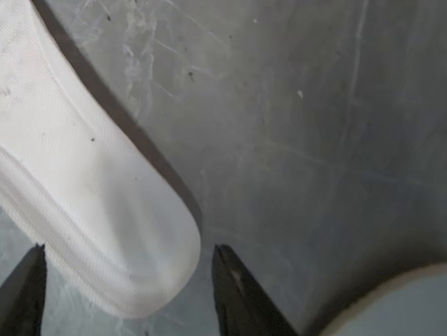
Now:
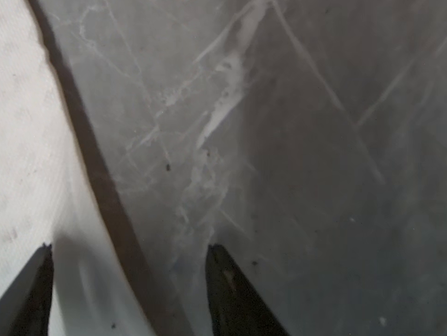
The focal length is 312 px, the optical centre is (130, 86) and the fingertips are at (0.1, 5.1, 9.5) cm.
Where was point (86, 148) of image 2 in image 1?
[47, 19]
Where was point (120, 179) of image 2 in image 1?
[77, 36]
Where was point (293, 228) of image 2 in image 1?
[213, 40]
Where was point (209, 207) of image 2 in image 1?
[146, 39]
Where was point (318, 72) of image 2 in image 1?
out of view
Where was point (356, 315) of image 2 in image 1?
[279, 94]
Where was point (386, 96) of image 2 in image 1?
out of view
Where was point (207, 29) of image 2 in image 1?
out of view
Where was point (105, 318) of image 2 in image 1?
[85, 134]
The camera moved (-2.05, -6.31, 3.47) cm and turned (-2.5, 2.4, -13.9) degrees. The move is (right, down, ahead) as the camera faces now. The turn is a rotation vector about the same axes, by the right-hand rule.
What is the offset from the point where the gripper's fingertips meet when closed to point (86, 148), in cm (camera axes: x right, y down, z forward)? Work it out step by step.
Match in image 1: (47, 19)
Lens distortion: small
Without the rotation = (47, 19) rotated by (2.5, -2.4, 13.9) degrees = (53, -16)
Parallax in y = -16 - 148 = -164 px
Pixels from centre = -16 - 86 = -102 px
Depth = (focal length * move down - pixels from centre * move ahead) / parallax = (312 * (-6.31) - (-102) * 3.47) / (-164) = (-1968.72 - (-353.94)) / (-164) = -1614.78 / (-164) = 9.8 cm
Right of the camera ≈ -1.4 cm
Down from the camera ≈ 1.8 cm
Offset = (right, down, depth) - fingertips = (-1.4, 1.8, 9.8) - (0.1, 5.1, 9.5) = (-1.5, -3.3, 0.3) cm
Would closing now pinch that exact spot? no
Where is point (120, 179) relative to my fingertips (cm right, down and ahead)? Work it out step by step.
Match in image 1: (77, 36)
Lens distortion: small
Without the rotation = (77, 36) rotated by (2.5, -2.4, 13.9) degrees = (79, 9)
Parallax in y = 9 - 179 = -170 px
Pixels from centre = 9 - 86 = -77 px
Depth = (focal length * move down - pixels from centre * move ahead) / parallax = (312 * (-6.31) - (-77) * 3.47) / (-170) = (-1968.72 - (-267.19)) / (-170) = -1701.53 / (-170) = 10.0 cm
Right of the camera ≈ -0.3 cm
Down from the camera ≈ 2.8 cm
Offset = (right, down, depth) - fingertips = (-0.3, 2.8, 10.0) - (0.1, 5.1, 9.5) = (-0.4, -2.3, 0.5) cm
Would closing now pinch that exact spot? no
